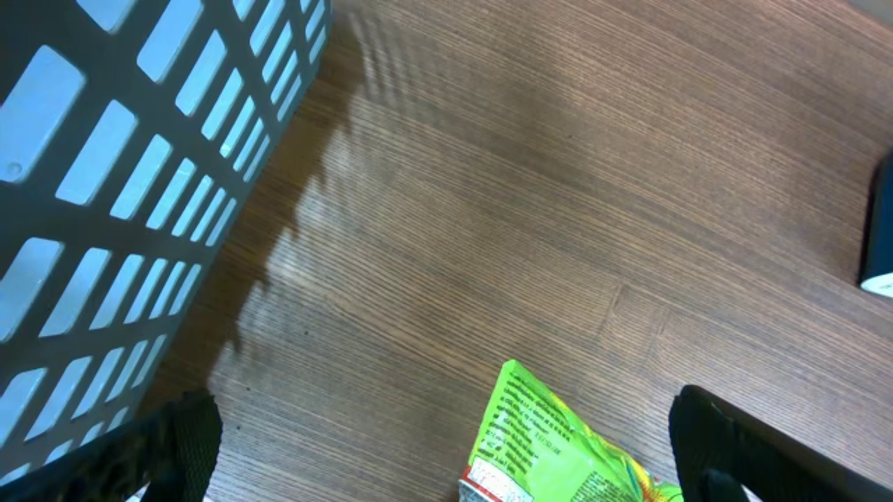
how much further forward from the fingertips to the green packet
Measure in mm.
104 mm
Work out how much the end effector should move sideways and vertically to point at the green packet. Measure in mm.
52 mm right and 141 mm down
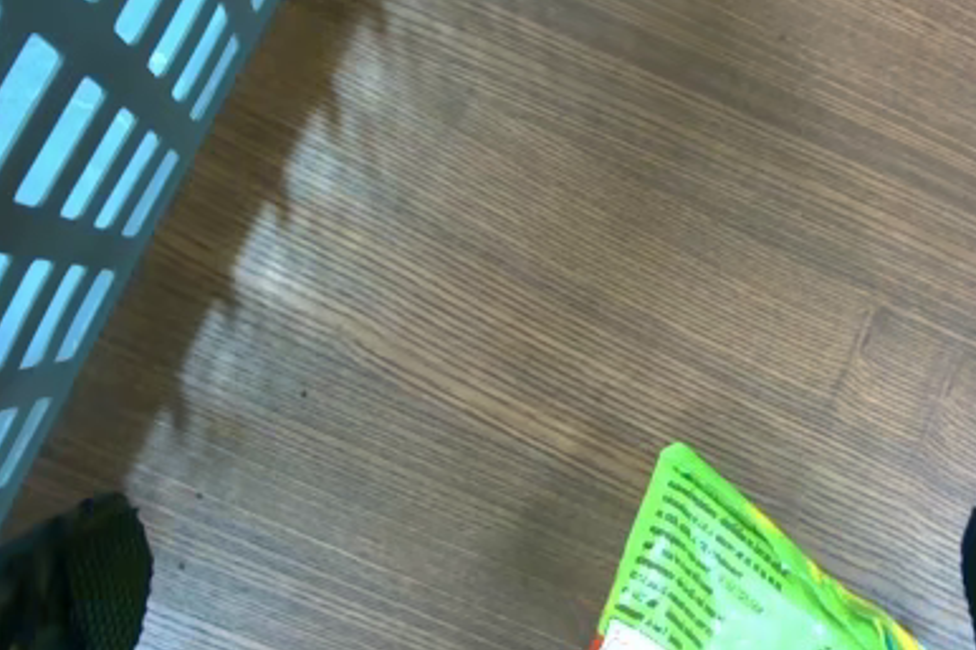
how much further forward from the fingertips to the green packet
Measure in mm.
103 mm
Work out how much the end effector should move sideways and vertically to point at the green packet. Measure in mm.
52 mm right and 140 mm down
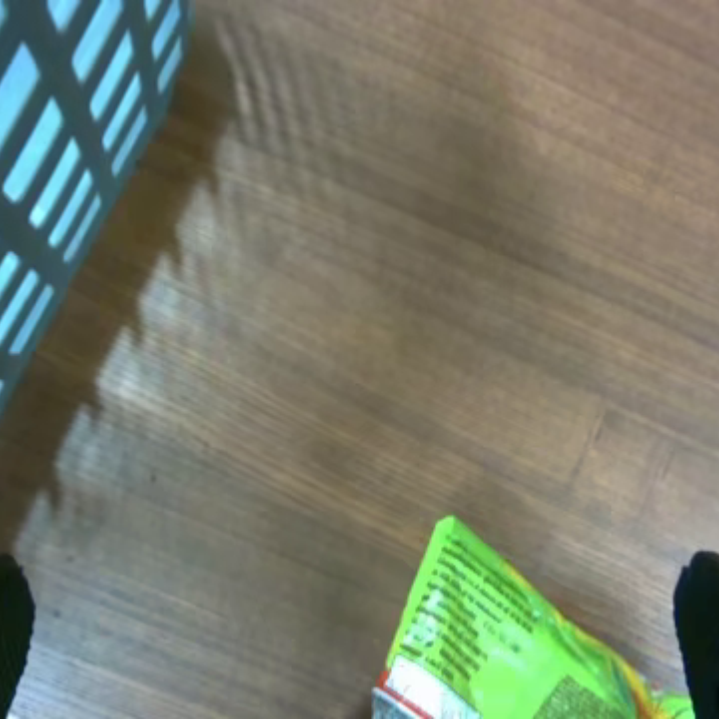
how much further forward from the fingertips to the green packet
Measure in mm.
104 mm
Work out how much the end effector should move sideways and vertically to point at the green packet. Measure in mm.
52 mm right and 141 mm down
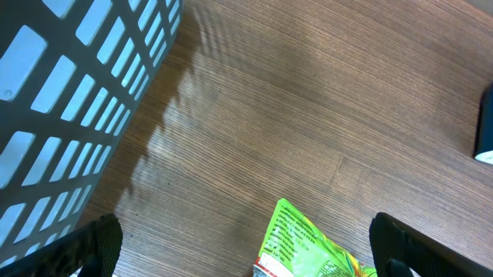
how much further forward from the fingertips to the green packet
Measure in mm.
104 mm
Work out how much the end effector should move sideways and vertically to point at the green packet. Measure in mm.
52 mm right and 141 mm down
